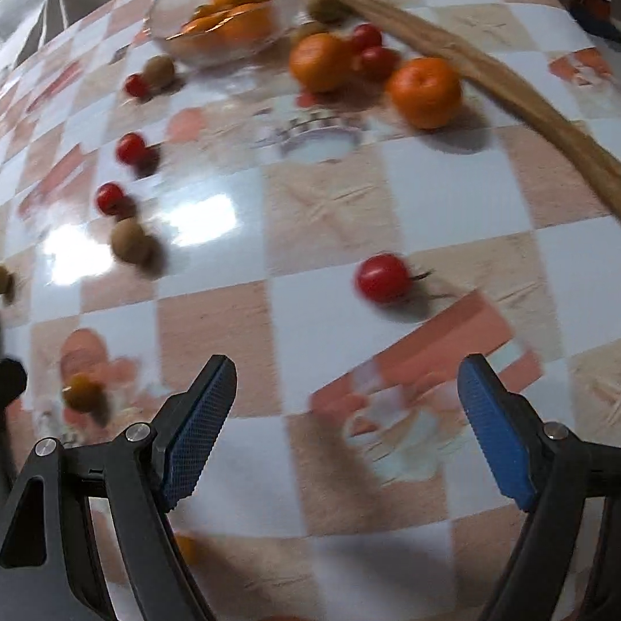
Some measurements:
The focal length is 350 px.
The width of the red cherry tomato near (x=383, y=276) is 0.024m.
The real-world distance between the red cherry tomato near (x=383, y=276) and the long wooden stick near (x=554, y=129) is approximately 0.128m.
